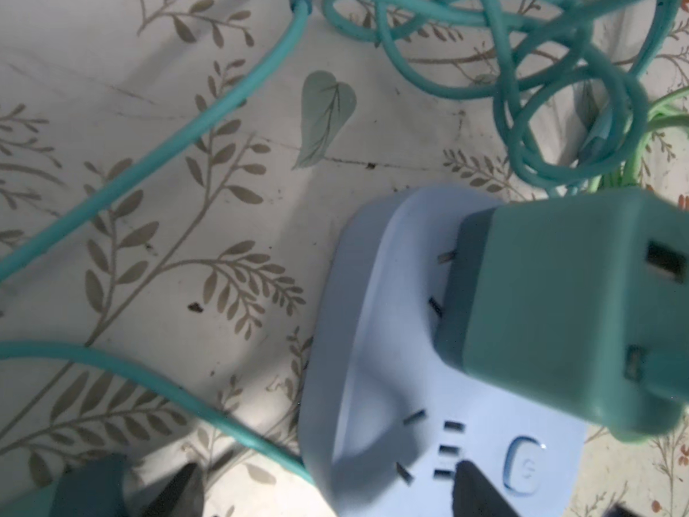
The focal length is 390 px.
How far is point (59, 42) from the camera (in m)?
0.097
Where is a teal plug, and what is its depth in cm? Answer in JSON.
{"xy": [577, 276], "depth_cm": 7.1}
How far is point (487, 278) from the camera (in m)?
0.092
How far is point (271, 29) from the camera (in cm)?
11.8
